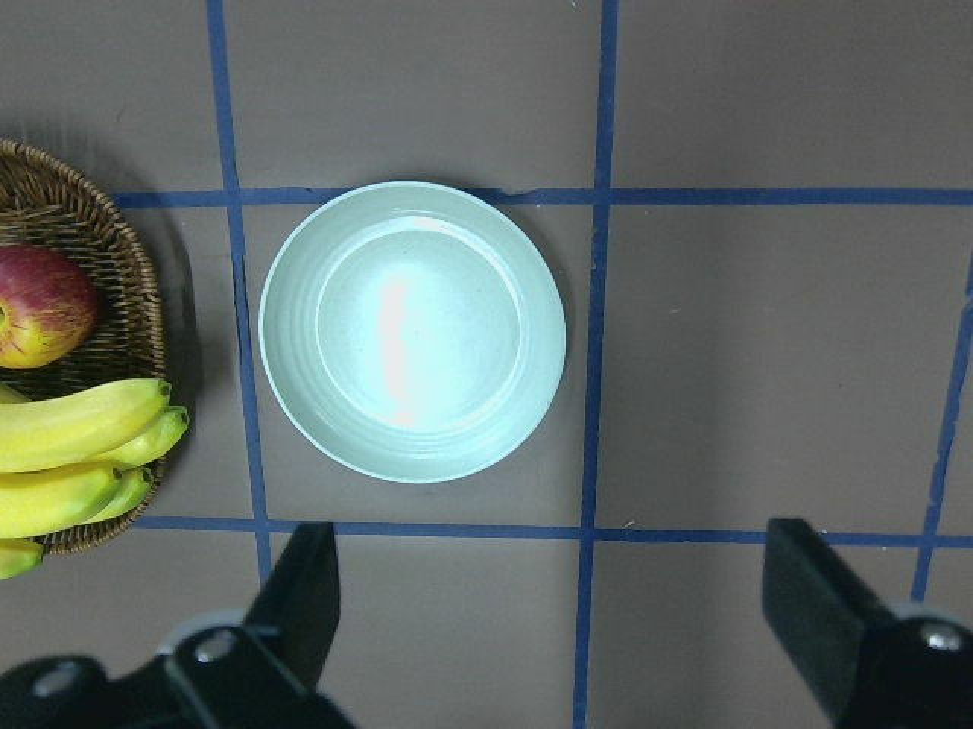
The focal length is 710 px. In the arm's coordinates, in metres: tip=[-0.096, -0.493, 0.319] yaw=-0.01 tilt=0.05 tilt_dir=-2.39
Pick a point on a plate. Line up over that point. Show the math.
Plate: at (414, 315)
Going straight down, the gripper lands at: (543, 309)
Offset right in the picture ≈ -0.085 m
Offset up in the picture ≈ -0.004 m
Picture right, in the arm's axes = (cos(yaw), sin(yaw)) = (cos(-0.01), sin(-0.01)) = (1.000, -0.010)
Picture up, in the arm's axes = (-sin(yaw), cos(yaw)) = (0.010, 1.000)
Move = offset right × picture right + offset up × picture up = -0.085 × (1.000, -0.010) + (-0.004) × (0.010, 1.000) = (-0.085, -0.003) m
New position = tip + move = (-0.096, -0.493) + (-0.085, -0.003) = (-0.181, -0.496) m
Length of the move = √((-0.085)² + (-0.003)²) = 0.085 m
Lined up before moving (within 0.02 m)? 0.085 ≥ 0.02, so no
